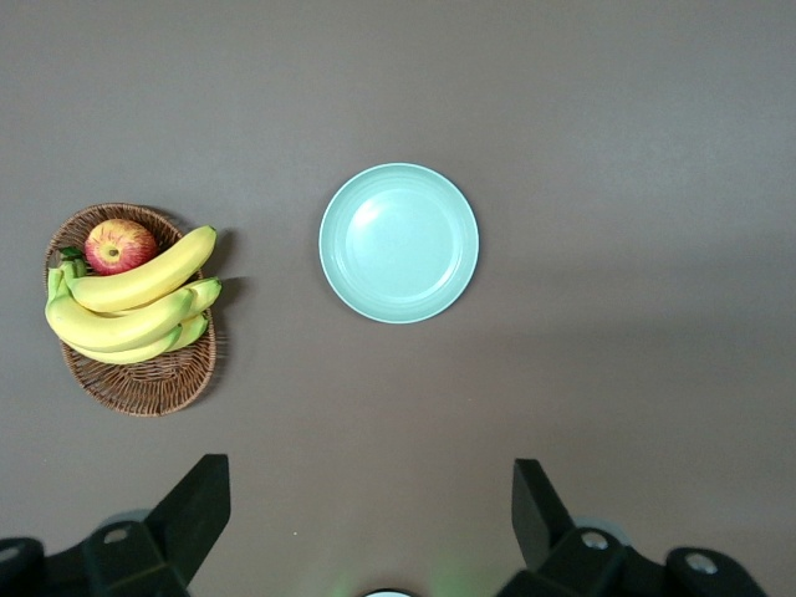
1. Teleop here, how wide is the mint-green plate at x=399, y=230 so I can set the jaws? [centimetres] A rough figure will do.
20 centimetres.
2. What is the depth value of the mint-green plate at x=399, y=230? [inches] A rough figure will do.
24 inches.
